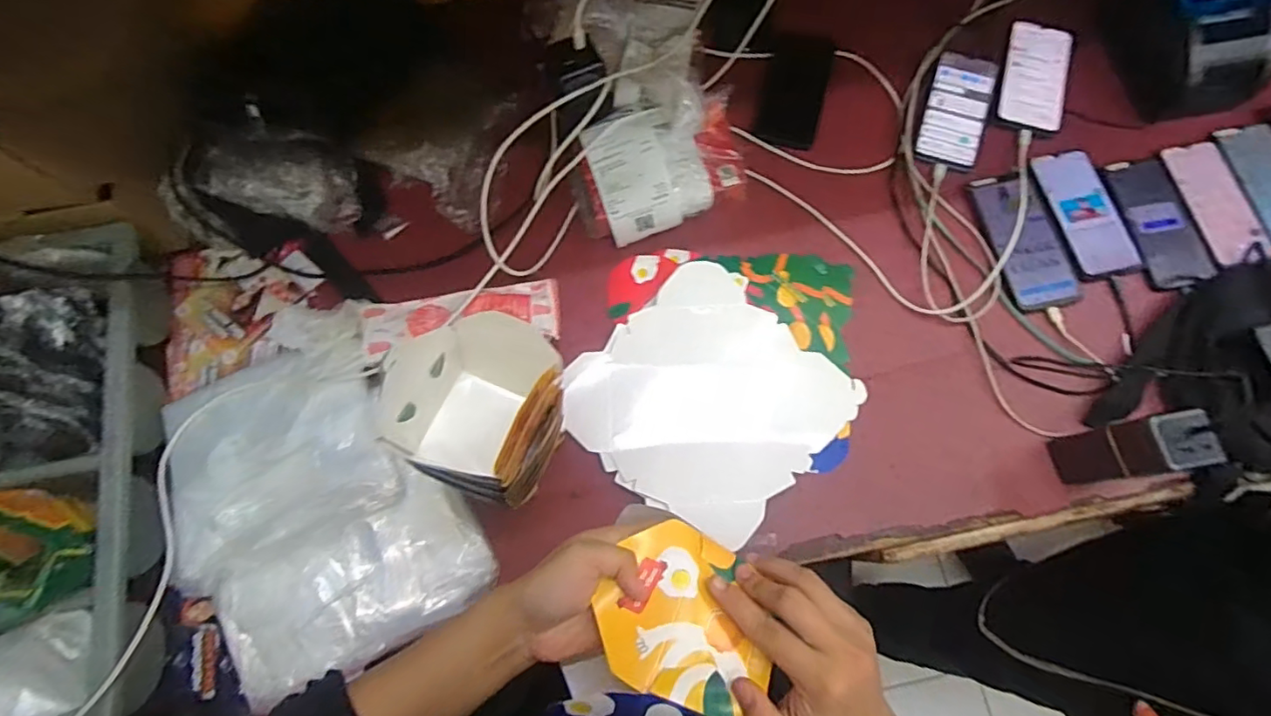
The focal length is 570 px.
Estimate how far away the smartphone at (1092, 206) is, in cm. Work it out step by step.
Opposite edges: (1056, 154), (1116, 274)
Actual span parallel to the image plane ≈ 15.8 cm
Span in the image = √((1116 - 1056)² + (274 - 154)²) = 134 px
Distance from the camera = focal length · actual span / span in the image = 570 · 15.8 / 134 = 67.2 cm
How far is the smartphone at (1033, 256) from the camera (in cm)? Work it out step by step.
Opposite edges: (993, 179), (1046, 308)
Actual span parallel to the image plane ≈ 16.1 cm
Span in the image = √((1046 - 993)² + (308 - 179)²) = 139 px
Distance from the camera = focal length · actual span / span in the image = 570 · 16.1 / 139 = 66.0 cm
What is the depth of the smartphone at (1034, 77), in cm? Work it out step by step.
Opposite edges: (1044, 27), (1026, 128)
Actual span parallel to the image plane ≈ 13.1 cm
Span in the image = √((1044 - 1026)² + (128 - 27)²) = 103 px
Distance from the camera = focal length · actual span / span in the image = 570 · 13.1 / 103 = 72.5 cm
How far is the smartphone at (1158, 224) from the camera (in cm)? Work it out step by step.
Opposite edges: (1131, 162), (1188, 286)
Actual span parallel to the image plane ≈ 16.0 cm
Span in the image = √((1188 - 1131)² + (286 - 162)²) = 136 px
Distance from the camera = focal length · actual span / span in the image = 570 · 16.0 / 136 = 67.1 cm
